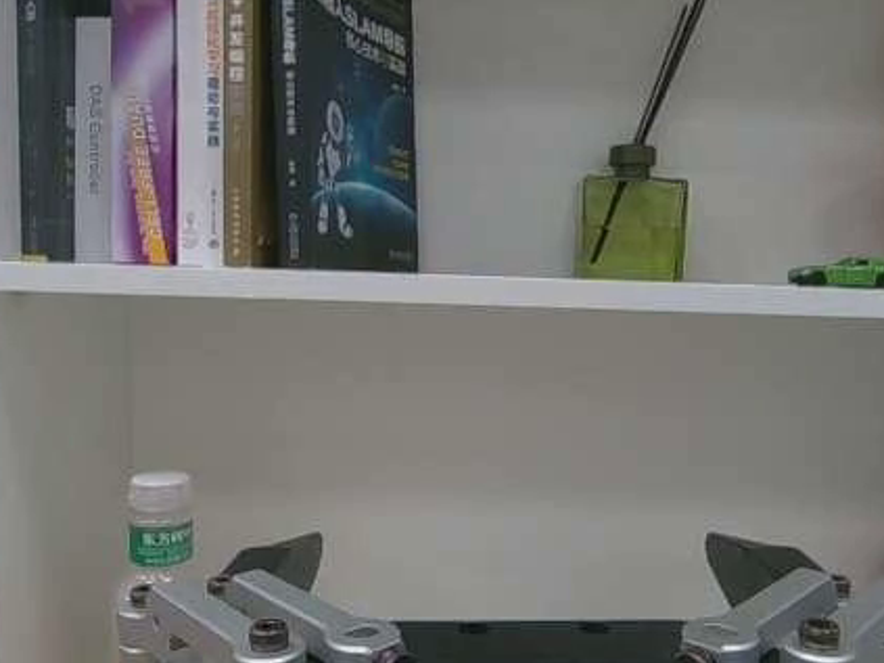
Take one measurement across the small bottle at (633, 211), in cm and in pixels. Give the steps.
Real size ≈ 9.0 cm
Edge pixels: (582, 209), (686, 214)
Size in the image = √((686 − 582)² + (214 − 209)²) = 104 px
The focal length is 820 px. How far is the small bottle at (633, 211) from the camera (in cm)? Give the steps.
Distance = focal length × real size / size in the image = 820 × 9.0 / 104 = 71.0 cm
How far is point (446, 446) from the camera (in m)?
0.760
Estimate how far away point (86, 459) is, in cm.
66.1
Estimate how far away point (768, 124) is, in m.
0.739
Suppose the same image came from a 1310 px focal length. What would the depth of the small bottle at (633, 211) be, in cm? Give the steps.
Distance = focal length × real size / size in the image = 1310 × 9.0 / 104 = 113.4 cm
